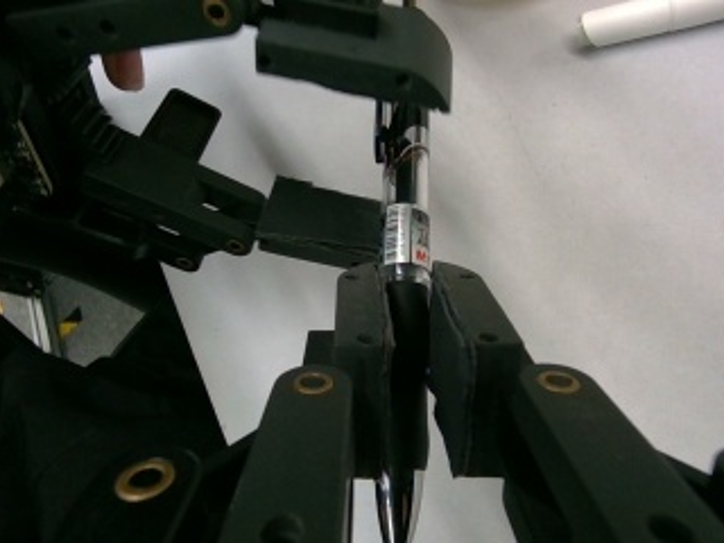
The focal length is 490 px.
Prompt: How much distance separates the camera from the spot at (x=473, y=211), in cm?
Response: About 18.1 centimetres

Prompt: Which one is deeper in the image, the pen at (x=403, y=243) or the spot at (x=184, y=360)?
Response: The spot at (x=184, y=360)

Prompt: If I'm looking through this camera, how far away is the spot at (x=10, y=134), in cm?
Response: About 11.5 centimetres

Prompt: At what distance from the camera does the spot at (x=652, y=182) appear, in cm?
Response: About 15.6 centimetres

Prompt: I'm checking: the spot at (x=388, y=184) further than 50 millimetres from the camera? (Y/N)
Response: Y

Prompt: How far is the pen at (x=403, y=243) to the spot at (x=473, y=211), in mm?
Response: About 97 millimetres

